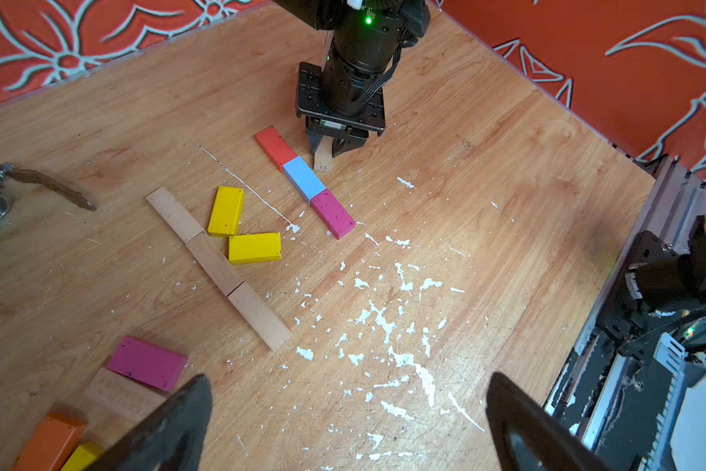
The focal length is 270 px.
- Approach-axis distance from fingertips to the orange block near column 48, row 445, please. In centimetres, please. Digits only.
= 6.6
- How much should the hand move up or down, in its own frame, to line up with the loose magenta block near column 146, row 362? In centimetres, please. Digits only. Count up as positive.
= -13.2
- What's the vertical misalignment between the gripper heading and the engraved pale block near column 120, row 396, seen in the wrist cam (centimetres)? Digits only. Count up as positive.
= -14.8
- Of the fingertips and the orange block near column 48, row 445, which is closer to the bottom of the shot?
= the orange block near column 48, row 445
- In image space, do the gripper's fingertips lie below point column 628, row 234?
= yes
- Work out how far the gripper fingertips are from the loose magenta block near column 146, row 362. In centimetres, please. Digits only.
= 26.2
